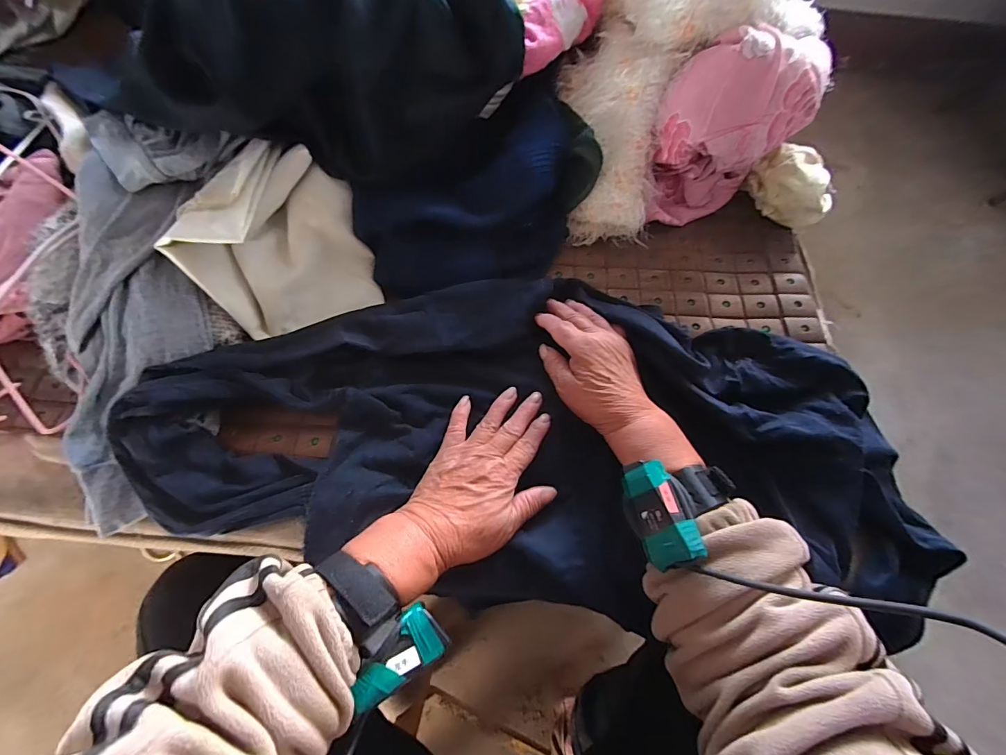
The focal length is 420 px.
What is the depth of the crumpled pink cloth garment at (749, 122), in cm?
46.8
